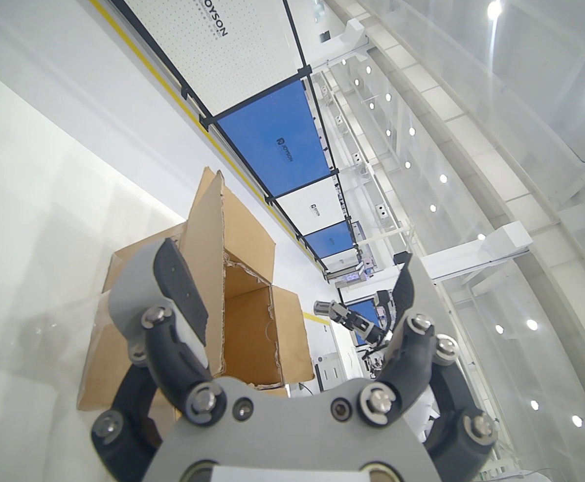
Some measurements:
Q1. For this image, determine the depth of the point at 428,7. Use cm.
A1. 515.9 cm.

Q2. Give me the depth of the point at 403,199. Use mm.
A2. 7295 mm.

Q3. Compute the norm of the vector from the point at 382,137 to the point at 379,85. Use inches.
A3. 62.6 in.

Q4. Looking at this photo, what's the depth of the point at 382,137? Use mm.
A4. 7811 mm.

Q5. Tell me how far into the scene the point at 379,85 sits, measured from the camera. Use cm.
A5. 738.6 cm.

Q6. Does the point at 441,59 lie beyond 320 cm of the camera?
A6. Yes.

